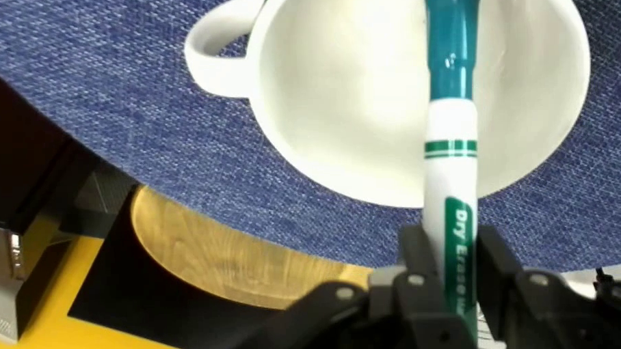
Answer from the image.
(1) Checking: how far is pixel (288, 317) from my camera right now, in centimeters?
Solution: 11.0
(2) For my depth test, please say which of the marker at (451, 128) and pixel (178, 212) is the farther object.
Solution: pixel (178, 212)
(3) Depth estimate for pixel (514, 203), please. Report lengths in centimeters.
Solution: 34.7
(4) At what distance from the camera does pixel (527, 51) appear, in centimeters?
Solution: 18.2
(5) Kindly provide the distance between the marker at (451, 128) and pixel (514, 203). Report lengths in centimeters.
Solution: 21.9
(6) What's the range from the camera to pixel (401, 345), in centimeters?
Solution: 10.5
